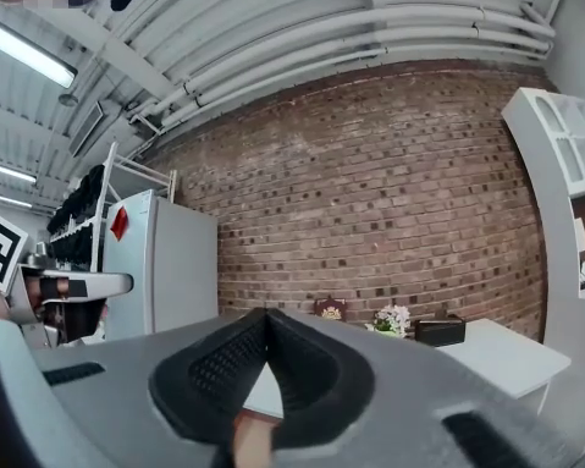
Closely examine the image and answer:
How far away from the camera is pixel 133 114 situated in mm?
1219

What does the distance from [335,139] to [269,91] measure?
2.586 feet

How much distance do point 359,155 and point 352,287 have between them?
0.769m

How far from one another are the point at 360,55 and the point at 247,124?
102.7 cm

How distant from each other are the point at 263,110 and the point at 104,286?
1581 mm

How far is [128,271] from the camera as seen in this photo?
2.197 feet

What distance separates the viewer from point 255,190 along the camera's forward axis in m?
1.224

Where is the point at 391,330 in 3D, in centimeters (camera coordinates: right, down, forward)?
(45.1, 43.6, 75.6)

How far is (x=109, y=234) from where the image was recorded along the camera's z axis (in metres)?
0.767

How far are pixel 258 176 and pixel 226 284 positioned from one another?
0.788 metres

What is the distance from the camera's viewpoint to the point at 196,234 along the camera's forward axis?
3.236 feet

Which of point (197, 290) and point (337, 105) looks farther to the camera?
point (337, 105)

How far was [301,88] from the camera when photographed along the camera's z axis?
1222 mm

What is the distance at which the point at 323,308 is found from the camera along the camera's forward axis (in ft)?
3.122

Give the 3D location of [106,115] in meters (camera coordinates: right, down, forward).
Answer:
(-1.851, -1.182, 1.060)

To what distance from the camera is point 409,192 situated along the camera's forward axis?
948 mm

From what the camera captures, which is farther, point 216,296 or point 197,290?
point 216,296

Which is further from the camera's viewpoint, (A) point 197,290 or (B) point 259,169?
(B) point 259,169

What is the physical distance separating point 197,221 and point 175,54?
1.559 meters

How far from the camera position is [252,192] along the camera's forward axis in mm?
1228

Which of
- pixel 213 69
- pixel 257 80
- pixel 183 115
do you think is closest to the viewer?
pixel 213 69

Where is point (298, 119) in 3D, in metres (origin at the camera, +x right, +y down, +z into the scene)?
(0.063, -0.832, 1.193)

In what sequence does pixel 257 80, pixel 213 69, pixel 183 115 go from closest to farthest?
pixel 213 69
pixel 257 80
pixel 183 115
